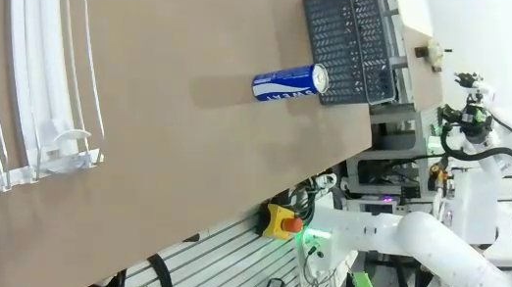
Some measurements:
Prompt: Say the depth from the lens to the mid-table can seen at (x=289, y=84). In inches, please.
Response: 23.1 in

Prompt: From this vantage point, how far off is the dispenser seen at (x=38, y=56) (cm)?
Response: 34.7 cm

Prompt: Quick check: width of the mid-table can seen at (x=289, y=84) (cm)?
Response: 5.0 cm

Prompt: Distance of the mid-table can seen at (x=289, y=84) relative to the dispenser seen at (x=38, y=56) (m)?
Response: 0.400 m

